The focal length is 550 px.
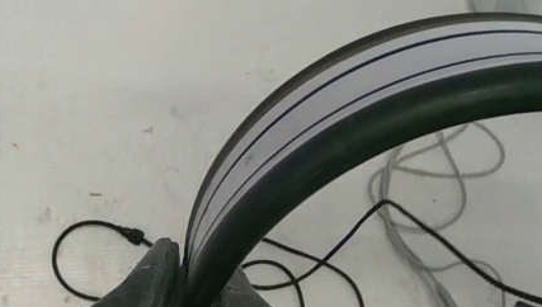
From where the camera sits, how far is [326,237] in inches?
24.43

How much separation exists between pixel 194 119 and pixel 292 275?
0.204m

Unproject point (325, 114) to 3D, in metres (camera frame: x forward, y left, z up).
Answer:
(0.093, -0.009, 0.006)

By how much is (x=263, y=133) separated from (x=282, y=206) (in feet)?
0.063

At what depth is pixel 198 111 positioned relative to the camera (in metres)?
0.623

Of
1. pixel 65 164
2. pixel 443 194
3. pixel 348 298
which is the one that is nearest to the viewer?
pixel 65 164

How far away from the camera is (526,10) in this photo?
709 millimetres

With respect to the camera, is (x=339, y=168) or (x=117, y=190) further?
(x=117, y=190)

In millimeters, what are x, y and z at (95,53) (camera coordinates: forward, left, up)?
(607, 197, 111)

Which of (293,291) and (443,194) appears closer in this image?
(293,291)

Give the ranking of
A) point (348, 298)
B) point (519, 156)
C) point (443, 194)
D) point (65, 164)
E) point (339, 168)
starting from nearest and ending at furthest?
point (339, 168)
point (65, 164)
point (348, 298)
point (443, 194)
point (519, 156)

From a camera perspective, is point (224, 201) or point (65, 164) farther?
point (65, 164)

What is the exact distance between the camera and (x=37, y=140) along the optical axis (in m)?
0.556

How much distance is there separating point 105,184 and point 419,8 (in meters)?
0.480

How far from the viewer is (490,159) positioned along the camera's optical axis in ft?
2.374

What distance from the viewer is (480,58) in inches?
3.51

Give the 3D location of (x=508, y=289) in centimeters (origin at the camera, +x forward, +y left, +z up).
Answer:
(66.7, -27.8, -16.2)

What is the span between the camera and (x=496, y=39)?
0.094 meters

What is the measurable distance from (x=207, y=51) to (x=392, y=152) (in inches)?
9.86

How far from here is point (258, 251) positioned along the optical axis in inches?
23.26

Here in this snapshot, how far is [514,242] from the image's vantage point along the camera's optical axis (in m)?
0.694
